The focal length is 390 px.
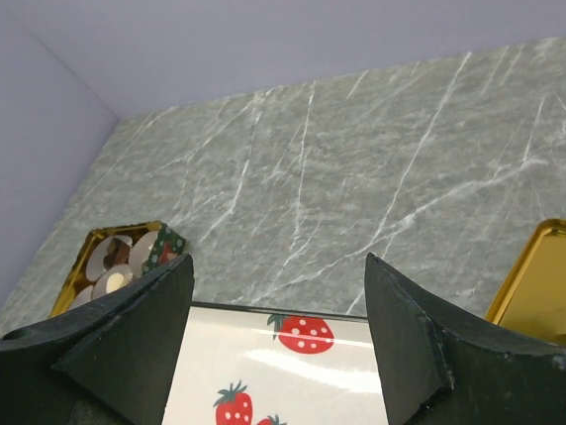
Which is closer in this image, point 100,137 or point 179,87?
point 179,87

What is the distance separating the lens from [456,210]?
0.41 m

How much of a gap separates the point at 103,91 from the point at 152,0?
0.34 meters

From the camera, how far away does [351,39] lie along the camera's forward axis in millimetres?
578

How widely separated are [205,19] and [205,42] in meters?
0.05

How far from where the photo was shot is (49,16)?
2.441ft

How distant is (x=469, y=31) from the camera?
50.7 cm

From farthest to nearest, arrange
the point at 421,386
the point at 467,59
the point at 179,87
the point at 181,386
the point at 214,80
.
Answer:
1. the point at 179,87
2. the point at 214,80
3. the point at 467,59
4. the point at 181,386
5. the point at 421,386

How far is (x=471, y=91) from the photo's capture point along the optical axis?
490 millimetres

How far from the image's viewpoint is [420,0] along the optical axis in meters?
0.50

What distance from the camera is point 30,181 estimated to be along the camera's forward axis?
2.629 ft

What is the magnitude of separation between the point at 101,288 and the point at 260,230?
10.44 inches

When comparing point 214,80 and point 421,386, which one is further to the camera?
point 214,80

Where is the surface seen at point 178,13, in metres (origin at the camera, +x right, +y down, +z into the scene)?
(-0.171, -0.327, 0.641)

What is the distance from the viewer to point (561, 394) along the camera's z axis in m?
0.04

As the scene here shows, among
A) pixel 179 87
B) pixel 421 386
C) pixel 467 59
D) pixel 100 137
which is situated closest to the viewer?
pixel 421 386

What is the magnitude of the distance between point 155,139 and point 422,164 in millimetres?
560

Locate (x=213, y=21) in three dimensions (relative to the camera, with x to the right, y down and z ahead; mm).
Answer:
(-113, -310, 634)

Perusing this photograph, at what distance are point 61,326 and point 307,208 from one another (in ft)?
1.45

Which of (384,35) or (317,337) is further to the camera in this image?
(384,35)

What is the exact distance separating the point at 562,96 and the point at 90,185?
0.84 meters

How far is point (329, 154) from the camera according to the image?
0.55 m

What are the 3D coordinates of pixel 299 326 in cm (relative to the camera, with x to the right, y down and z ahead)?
(1.8, 12.2, 41.7)
